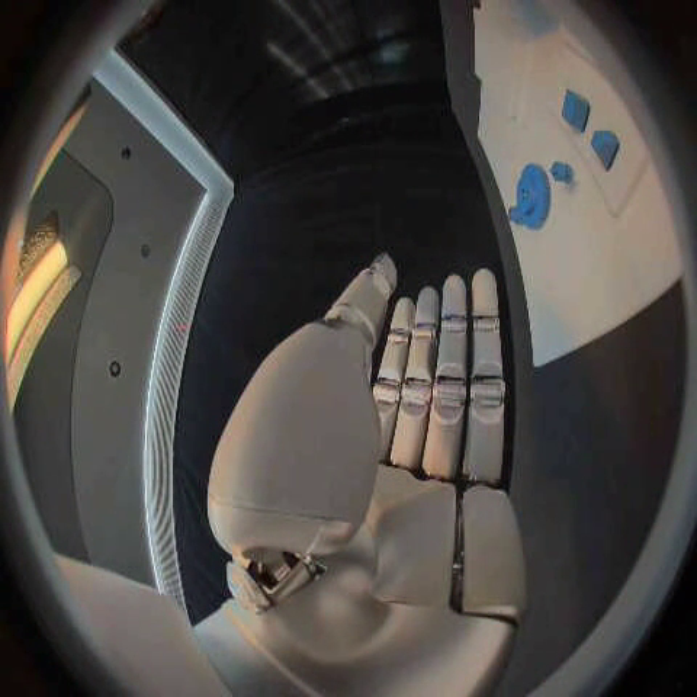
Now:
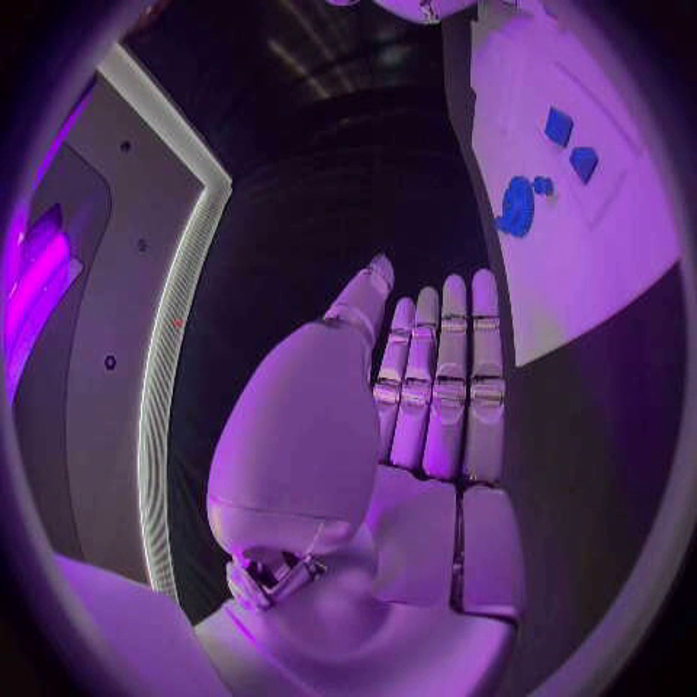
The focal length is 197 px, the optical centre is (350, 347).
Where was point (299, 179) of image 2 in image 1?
[301, 180]
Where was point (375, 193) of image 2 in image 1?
[378, 192]
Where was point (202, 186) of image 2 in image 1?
[204, 191]
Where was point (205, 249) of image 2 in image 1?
[208, 253]
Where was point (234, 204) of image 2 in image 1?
[236, 207]
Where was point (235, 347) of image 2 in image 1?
[239, 352]
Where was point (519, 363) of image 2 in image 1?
[537, 364]
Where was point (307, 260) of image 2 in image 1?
[310, 262]
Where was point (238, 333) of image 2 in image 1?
[242, 337]
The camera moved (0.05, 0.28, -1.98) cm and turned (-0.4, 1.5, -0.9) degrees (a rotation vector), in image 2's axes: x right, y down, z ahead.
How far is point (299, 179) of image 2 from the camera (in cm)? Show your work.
Same point in image 1: (301, 180)
Lens distortion: too large to triangulate
Depth ≈ 111.6 cm
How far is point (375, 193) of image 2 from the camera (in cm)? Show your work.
Same point in image 1: (378, 192)
Lens distortion: too large to triangulate
Depth ≈ 86.9 cm
